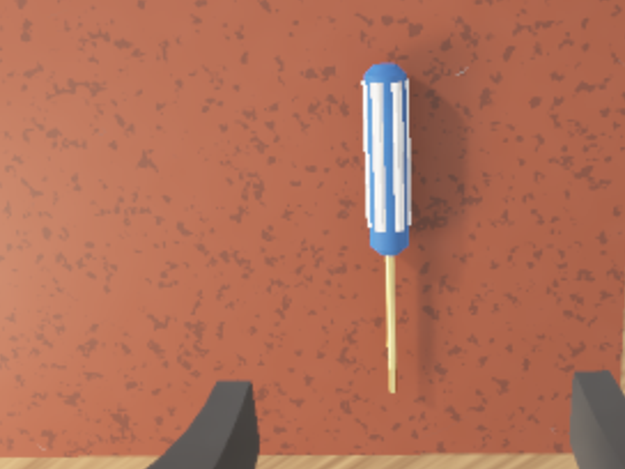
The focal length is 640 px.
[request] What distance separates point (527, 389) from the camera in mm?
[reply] 241 mm
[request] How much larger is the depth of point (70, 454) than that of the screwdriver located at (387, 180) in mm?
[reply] 77 mm
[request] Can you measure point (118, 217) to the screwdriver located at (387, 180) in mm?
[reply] 101 mm
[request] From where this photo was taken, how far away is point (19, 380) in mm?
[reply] 274 mm
